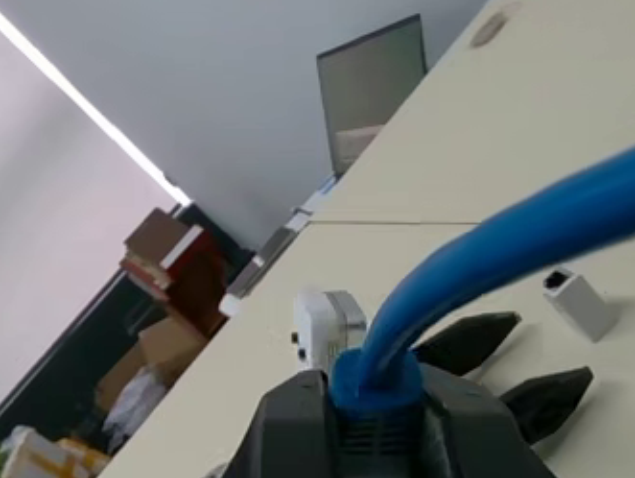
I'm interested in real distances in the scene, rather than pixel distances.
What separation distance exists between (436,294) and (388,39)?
967 millimetres

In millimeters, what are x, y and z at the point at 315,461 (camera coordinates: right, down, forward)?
(0, 21, 71)

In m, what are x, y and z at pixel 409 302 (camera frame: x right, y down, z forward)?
(0.009, 0.006, 0.071)

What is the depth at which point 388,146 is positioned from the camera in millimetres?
769

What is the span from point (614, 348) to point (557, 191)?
31.8 centimetres

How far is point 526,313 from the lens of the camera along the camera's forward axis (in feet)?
1.361

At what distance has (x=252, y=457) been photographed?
0.236 ft

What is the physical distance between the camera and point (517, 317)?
0.413 metres

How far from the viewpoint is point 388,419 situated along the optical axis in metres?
0.084

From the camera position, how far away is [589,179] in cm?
5.9

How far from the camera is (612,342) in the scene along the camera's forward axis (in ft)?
1.161

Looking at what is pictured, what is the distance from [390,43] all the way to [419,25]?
0.061 metres

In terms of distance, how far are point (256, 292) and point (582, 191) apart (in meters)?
0.723

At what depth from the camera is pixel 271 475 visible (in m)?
0.068

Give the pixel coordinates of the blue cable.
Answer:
[603, 191]

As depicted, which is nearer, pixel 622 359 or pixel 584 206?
pixel 584 206
